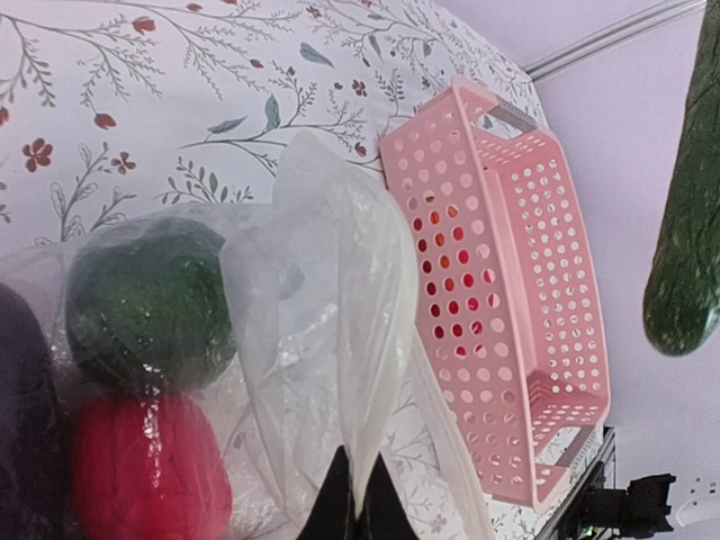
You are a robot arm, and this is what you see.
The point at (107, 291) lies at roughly 15 cm from the camera.
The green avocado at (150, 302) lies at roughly 16 cm from the camera.
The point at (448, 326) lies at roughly 24 cm from the camera.
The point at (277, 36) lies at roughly 24 cm from the camera.
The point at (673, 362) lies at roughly 50 cm from the camera.
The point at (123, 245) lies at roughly 16 cm from the camera.
